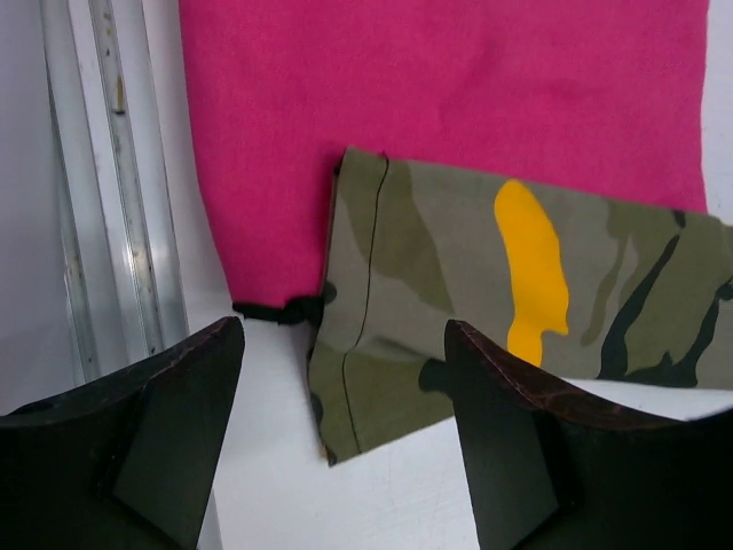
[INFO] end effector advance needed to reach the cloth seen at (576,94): 0.175 m
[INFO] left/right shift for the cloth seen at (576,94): 0.136 m to the right
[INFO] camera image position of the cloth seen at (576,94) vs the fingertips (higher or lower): higher
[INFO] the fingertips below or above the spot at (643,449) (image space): above
